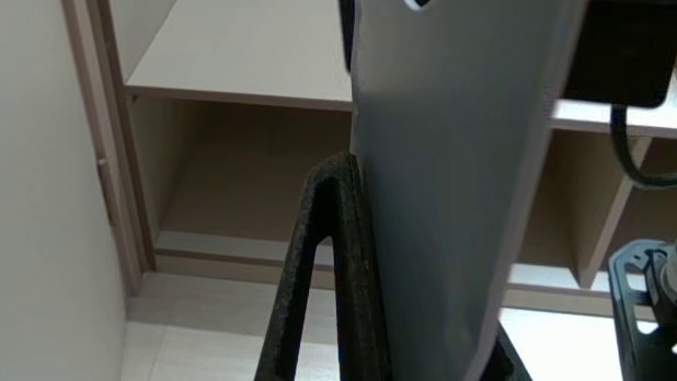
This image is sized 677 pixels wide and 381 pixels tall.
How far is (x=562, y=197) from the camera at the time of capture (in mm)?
1341

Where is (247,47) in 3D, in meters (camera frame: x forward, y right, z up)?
(1.185, -0.154, 0.237)

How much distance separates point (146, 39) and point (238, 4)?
21.7 cm

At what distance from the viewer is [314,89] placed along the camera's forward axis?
1107mm

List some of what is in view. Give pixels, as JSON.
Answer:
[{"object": "sign", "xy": [472, 135]}]

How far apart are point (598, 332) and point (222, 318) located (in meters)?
0.648

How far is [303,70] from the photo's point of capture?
1.142 metres

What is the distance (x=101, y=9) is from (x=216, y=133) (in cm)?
61.6

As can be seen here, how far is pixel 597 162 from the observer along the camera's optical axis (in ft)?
3.860

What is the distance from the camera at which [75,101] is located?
0.922 m

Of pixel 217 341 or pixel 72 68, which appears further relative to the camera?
pixel 217 341

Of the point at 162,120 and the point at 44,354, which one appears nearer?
the point at 44,354

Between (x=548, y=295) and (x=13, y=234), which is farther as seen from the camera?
(x=548, y=295)

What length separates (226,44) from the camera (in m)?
1.187

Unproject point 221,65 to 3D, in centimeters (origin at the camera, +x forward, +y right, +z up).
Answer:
(114.2, -18.9, 20.1)

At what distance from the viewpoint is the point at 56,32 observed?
0.862m

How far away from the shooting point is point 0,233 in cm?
62.4

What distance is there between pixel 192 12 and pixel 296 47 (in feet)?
0.693
